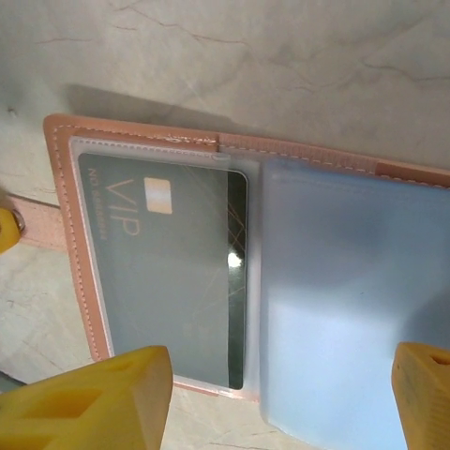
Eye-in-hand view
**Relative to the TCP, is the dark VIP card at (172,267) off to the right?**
no

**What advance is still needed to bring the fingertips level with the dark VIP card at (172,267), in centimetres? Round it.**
roughly 3 cm

